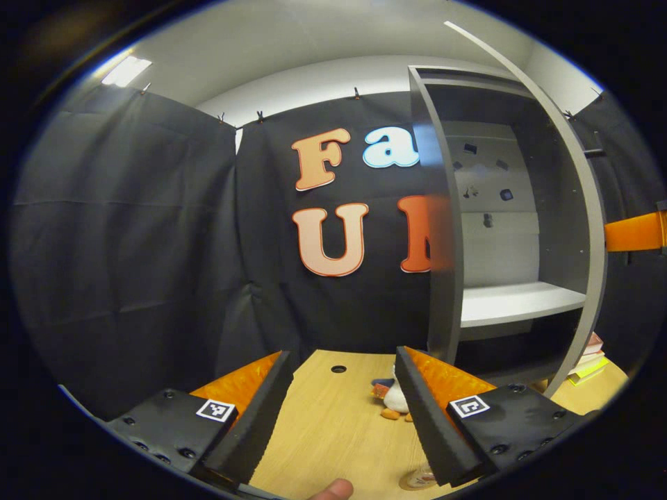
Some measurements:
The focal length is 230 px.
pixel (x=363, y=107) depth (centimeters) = 92.3
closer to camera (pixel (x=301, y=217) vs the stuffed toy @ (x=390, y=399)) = stuffed toy @ (x=390, y=399)
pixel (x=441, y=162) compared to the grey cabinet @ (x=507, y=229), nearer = pixel (x=441, y=162)
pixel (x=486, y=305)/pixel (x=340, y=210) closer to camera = pixel (x=486, y=305)
